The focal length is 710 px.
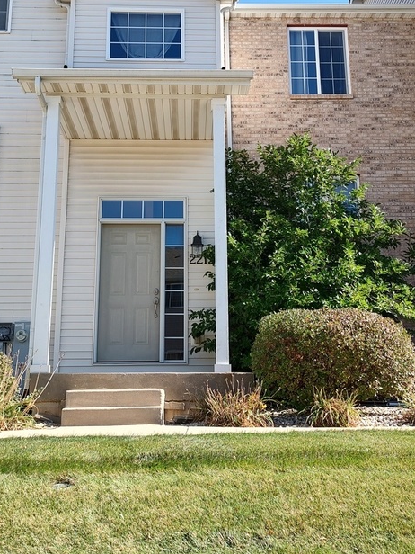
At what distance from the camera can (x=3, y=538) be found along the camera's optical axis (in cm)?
438

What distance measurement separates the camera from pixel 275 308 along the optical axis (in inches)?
398

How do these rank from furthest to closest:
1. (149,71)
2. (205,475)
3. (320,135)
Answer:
(320,135)
(149,71)
(205,475)

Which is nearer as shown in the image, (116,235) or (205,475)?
(205,475)

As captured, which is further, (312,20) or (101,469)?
(312,20)

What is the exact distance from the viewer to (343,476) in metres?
5.30

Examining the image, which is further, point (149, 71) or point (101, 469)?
point (149, 71)

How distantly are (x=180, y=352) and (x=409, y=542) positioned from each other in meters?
6.88

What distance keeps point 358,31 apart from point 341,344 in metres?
8.05

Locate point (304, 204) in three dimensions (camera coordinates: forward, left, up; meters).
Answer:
(11.21, -1.53, 1.15)

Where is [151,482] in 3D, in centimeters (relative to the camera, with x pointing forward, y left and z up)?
(520, 40, -144)

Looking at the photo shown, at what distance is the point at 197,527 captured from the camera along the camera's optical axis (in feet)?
14.8

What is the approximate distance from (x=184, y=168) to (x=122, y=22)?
8.59 ft

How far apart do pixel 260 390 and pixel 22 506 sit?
4171mm

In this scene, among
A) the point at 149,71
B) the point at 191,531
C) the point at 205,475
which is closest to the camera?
the point at 191,531

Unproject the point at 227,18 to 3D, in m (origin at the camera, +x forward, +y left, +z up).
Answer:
(13.66, -0.40, 5.08)

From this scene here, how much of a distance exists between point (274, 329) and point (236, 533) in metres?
4.32

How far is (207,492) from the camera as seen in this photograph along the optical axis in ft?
16.4

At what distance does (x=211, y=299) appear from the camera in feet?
36.3

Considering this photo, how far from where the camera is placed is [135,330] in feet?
36.5

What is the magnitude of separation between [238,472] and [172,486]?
0.53 metres

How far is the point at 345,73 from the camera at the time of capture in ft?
44.9

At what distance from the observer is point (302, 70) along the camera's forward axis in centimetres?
1365
